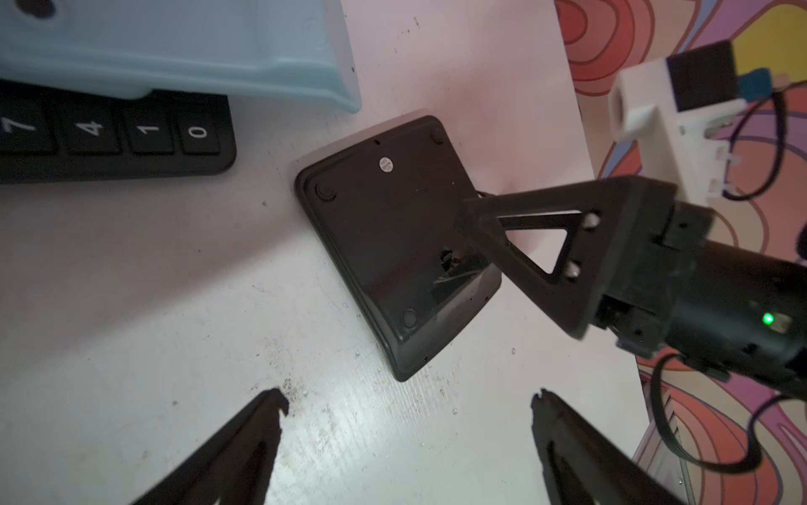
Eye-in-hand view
Question: Tool tip moves 9 cm along its heading. Still short of the calculator afterwards?
Answer: no

Question: Is the calculator found on the right side of the jaws from the camera's view?
Answer: no

Question: Before grasping, in my camera's picture, do I need to go up or down to point straight at the calculator? Answer in a sentence.
Answer: For pointing at the calculator, the required shift in the wrist image is up.

